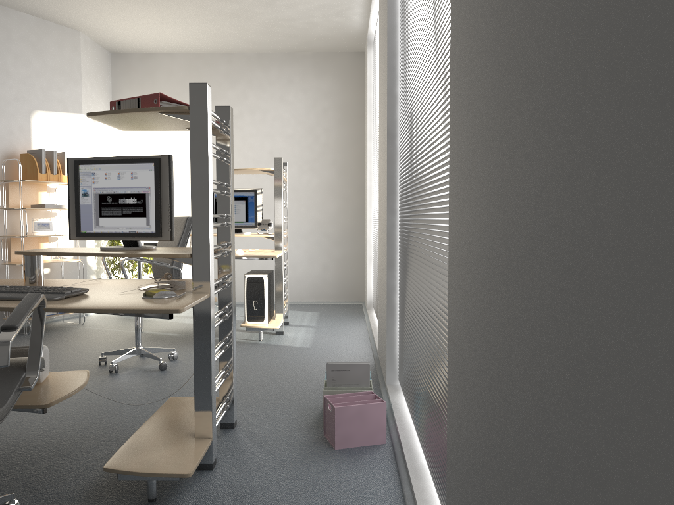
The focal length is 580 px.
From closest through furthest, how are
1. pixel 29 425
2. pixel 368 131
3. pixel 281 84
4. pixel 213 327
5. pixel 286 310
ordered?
pixel 213 327 → pixel 29 425 → pixel 286 310 → pixel 368 131 → pixel 281 84

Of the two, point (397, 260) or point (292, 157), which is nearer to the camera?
point (397, 260)

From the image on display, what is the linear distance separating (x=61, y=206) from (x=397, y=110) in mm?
3702

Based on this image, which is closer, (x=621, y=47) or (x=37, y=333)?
(x=621, y=47)

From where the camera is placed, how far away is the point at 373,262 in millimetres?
6155

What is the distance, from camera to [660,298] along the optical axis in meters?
0.46

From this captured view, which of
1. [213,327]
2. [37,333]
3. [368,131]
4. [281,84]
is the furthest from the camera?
[281,84]

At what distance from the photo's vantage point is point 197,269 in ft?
7.67

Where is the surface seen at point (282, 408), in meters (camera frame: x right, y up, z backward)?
(-0.30, -0.85, -3.16)

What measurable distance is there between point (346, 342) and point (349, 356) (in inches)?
19.1

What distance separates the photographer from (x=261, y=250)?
17.8 feet

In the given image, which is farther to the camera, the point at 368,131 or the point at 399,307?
the point at 368,131

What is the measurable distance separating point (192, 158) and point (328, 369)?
1231mm

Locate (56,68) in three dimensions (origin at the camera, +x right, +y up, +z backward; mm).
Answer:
(-2820, 1855, -5864)

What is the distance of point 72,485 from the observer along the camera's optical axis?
2.25 meters

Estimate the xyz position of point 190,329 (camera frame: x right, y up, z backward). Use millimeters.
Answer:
(-1363, -720, -5431)

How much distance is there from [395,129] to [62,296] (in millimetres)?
2006

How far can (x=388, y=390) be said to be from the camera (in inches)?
131

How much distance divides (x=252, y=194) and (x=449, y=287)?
13.6ft

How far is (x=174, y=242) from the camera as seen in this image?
4105 mm

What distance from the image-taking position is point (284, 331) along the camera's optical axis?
5.23 m

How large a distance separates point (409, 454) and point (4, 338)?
1.58 m

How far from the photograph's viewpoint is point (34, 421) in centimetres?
298
